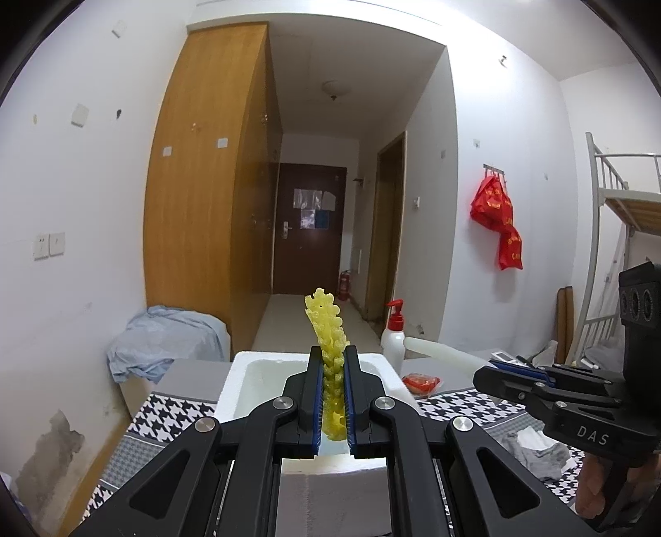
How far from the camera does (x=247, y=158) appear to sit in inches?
56.64

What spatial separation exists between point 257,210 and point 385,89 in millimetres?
1747

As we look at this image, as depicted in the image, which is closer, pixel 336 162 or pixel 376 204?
pixel 376 204

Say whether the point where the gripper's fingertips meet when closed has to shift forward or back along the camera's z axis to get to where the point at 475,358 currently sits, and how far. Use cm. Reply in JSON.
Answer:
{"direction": "forward", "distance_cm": 2.9}

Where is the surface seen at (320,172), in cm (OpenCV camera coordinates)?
(-18.9, -176.8, 363.8)

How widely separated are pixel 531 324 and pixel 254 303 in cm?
244.9

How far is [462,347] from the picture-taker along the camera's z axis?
60.10 inches

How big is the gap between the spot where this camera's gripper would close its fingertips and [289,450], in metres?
0.07

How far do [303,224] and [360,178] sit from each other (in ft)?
3.61

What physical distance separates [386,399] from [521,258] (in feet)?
6.37

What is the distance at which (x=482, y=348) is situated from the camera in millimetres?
1562

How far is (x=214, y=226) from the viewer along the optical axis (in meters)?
1.26

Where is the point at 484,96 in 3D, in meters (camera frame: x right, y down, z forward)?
(1.065, -1.337, 1.158)

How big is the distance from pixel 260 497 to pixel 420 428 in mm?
49

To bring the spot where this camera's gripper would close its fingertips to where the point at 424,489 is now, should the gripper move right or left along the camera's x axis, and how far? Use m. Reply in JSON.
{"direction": "right", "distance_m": 0.021}

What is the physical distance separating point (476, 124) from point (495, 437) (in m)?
1.72

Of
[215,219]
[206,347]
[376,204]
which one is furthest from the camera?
[376,204]

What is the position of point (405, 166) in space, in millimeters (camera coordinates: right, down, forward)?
(641, -1070, 1997)

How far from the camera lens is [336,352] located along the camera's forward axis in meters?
0.11

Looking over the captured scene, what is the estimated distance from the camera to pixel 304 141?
349.7 centimetres

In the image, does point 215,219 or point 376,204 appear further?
point 376,204

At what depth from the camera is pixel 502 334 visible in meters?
1.57

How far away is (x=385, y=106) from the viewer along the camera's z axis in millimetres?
2279

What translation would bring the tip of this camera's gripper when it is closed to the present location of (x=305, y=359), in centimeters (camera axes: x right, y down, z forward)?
(-3.2, 4.9, 15.4)

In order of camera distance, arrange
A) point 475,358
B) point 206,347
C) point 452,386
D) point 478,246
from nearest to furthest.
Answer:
point 475,358 < point 452,386 < point 206,347 < point 478,246

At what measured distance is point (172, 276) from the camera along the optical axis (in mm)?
1281
